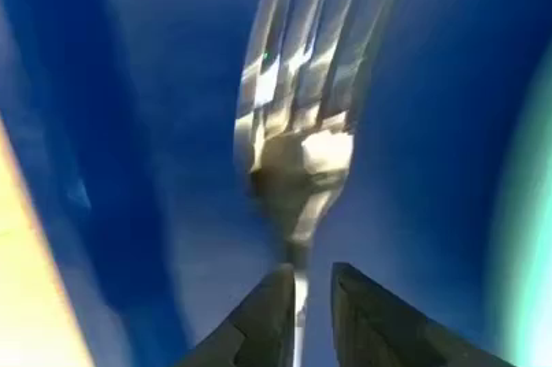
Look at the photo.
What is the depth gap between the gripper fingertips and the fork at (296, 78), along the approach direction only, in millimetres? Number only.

7

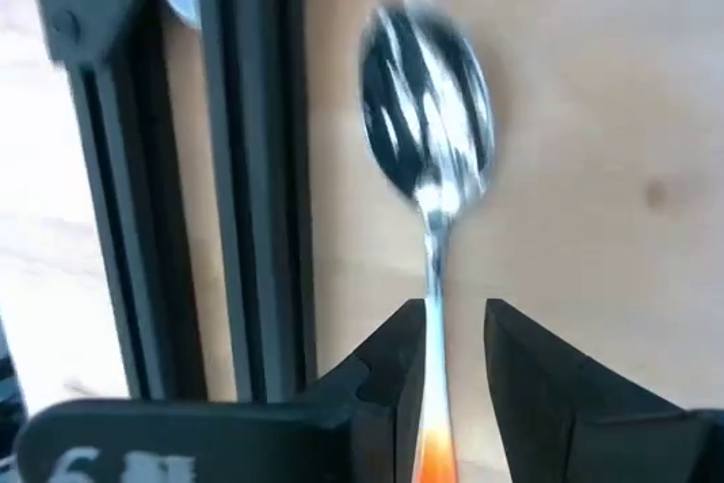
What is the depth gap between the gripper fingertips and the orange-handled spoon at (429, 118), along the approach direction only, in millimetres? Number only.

18

